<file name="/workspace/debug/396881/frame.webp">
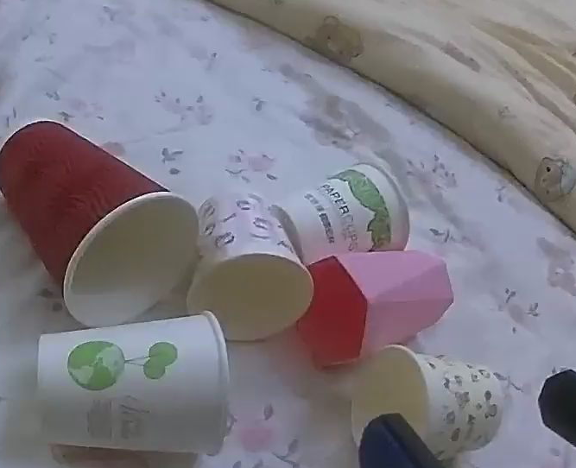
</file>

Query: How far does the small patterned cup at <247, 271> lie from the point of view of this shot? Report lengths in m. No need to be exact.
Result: 0.28
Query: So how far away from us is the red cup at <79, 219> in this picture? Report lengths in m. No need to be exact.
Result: 0.24
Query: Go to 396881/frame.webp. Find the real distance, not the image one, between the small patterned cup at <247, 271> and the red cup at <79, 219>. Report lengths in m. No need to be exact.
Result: 0.09
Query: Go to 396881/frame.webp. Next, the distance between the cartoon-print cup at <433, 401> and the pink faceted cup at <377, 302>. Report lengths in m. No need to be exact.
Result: 0.07
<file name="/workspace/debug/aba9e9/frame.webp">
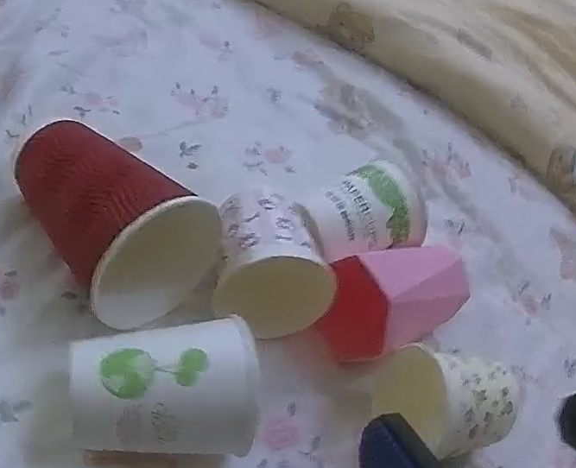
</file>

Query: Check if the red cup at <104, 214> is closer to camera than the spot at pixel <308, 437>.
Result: yes
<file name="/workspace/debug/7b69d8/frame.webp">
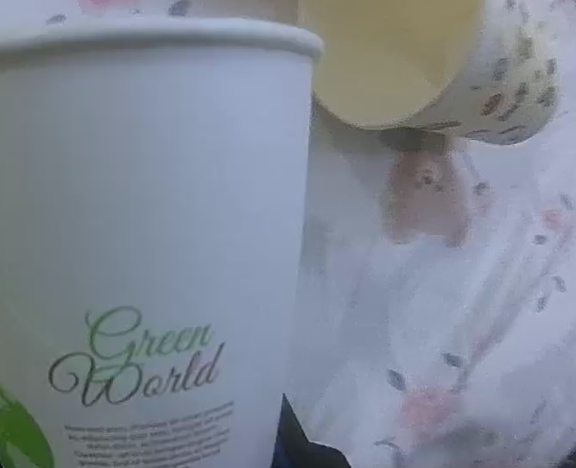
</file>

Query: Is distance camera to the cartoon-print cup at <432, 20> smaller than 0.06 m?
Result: no
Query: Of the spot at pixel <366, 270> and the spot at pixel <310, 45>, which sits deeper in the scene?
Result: spot at pixel <366, 270>
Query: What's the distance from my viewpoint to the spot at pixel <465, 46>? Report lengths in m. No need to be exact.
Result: 0.12
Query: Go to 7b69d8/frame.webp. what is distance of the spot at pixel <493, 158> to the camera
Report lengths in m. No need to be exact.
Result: 0.21
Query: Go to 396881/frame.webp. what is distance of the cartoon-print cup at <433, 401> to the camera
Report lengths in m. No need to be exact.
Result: 0.25
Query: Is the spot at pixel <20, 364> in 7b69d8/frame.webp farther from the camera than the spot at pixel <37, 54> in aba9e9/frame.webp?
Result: no
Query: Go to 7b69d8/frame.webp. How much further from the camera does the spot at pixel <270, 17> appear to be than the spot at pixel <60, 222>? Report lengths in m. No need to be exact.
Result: 0.10
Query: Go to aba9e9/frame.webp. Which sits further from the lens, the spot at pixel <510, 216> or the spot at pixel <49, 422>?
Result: spot at pixel <510, 216>
